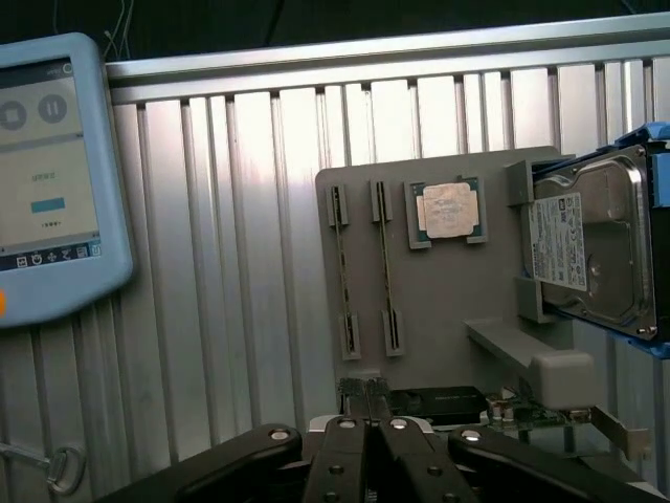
Operator: Along the viewing direction, how far away is the grey holder at (440, 314)? Use a full sentence.
Robot: The camera is separated from the grey holder at (440, 314) by 351 millimetres.
Operator: Could you estimate how far the hard drive at (586, 246) is from the camera? Use a full sentence.
Robot: The hard drive at (586, 246) lies at roughly 248 millimetres from the camera.
Operator: how far the grey holder at (440, 314) from the processor chip at (448, 209)
Use a full sentence.
Robot: The distance from the grey holder at (440, 314) to the processor chip at (448, 209) is 90 millimetres.
